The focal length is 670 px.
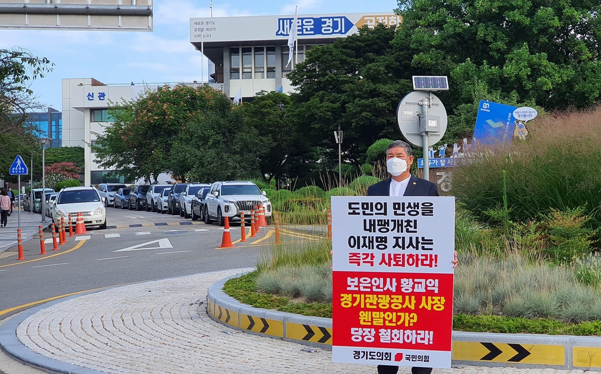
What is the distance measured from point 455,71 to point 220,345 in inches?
1032

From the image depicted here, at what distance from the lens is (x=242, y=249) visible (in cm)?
1734

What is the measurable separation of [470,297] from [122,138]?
169ft

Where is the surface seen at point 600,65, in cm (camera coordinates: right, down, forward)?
(1325, -538, 2975)

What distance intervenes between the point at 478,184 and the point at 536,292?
3.46 m

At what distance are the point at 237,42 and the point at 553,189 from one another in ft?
212

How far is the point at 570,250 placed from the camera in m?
8.22

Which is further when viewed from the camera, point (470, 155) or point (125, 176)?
point (125, 176)

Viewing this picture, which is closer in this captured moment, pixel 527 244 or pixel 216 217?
pixel 527 244

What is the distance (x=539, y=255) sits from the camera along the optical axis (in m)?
8.44

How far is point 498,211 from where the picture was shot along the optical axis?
9.27 metres

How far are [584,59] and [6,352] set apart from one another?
2864cm

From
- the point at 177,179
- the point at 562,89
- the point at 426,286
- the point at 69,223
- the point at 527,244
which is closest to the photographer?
the point at 426,286

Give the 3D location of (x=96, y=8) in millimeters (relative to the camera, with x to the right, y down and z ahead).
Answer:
(-5138, -4502, 16953)

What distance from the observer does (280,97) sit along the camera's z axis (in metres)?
46.2

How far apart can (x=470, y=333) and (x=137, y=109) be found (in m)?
50.7

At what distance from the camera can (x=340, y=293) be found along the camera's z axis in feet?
16.1

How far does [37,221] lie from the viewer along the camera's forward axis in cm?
3694

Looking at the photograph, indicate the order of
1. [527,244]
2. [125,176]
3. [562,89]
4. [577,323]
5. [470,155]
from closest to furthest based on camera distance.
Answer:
1. [577,323]
2. [527,244]
3. [470,155]
4. [562,89]
5. [125,176]

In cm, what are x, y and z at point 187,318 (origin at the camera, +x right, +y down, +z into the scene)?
(-142, 165, 845)

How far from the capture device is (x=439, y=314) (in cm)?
470

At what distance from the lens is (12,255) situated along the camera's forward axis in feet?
62.6

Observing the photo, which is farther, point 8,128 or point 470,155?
point 8,128
